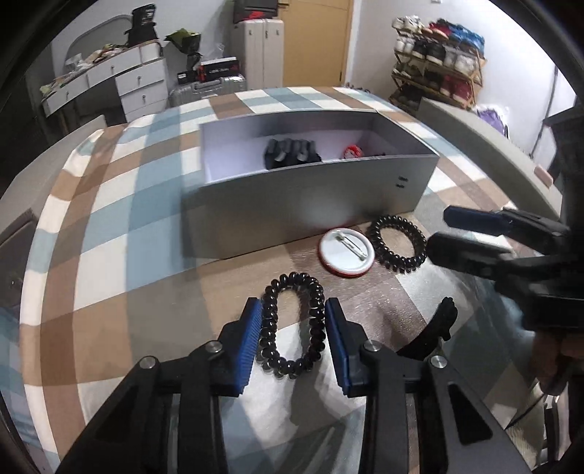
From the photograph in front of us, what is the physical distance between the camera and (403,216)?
0.628ft

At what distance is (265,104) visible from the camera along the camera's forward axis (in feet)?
1.188

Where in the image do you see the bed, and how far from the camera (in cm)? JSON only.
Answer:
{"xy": [110, 219], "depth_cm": 17.6}

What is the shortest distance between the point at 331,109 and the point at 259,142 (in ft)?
0.255

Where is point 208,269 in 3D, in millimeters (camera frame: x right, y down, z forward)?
(-59, 14, 149)

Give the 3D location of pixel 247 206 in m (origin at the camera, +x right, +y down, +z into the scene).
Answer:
(-0.026, -0.025, 0.125)

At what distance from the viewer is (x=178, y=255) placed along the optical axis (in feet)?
0.508

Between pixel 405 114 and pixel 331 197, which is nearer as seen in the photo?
pixel 331 197

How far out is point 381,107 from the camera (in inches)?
16.12

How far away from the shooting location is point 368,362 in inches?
2.81

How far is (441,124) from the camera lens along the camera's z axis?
0.380m

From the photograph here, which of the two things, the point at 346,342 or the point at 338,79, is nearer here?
the point at 346,342

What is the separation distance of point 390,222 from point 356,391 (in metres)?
0.149

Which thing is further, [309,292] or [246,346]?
[309,292]

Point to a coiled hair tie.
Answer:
(294,325)

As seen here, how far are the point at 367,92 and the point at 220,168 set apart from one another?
2182 millimetres

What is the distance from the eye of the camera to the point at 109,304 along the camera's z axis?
0.410 ft

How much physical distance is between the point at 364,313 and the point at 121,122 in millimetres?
1910

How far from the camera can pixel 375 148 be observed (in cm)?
22.1

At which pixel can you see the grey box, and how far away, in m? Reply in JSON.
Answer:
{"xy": [310, 197], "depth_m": 0.137}
